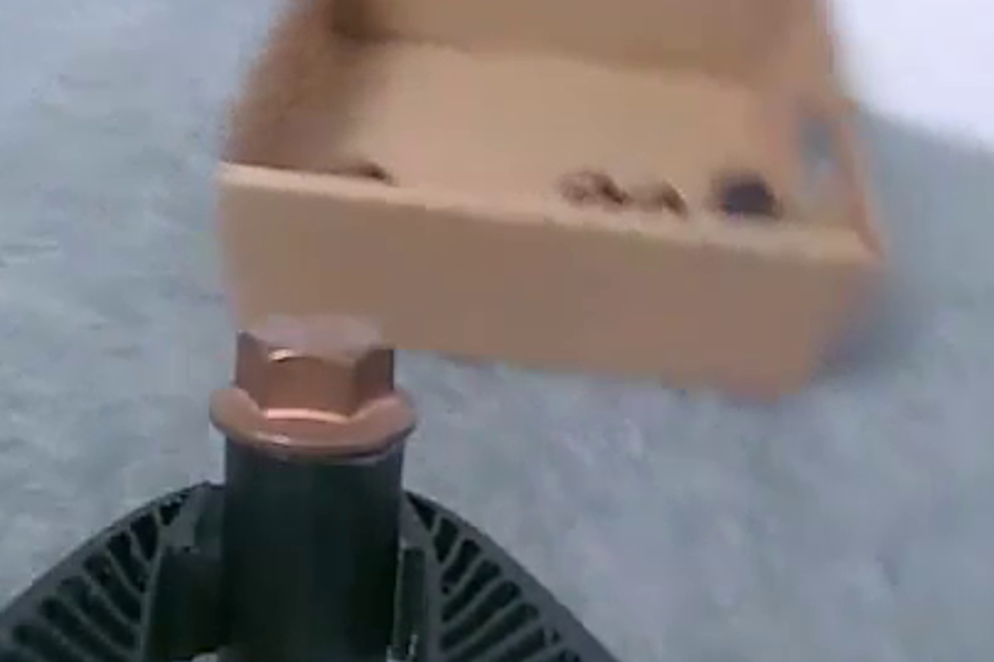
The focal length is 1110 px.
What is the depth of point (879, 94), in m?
0.465
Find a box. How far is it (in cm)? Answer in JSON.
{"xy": [508, 111], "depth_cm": 45.4}
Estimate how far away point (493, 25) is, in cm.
47.7
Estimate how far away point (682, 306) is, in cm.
33.0
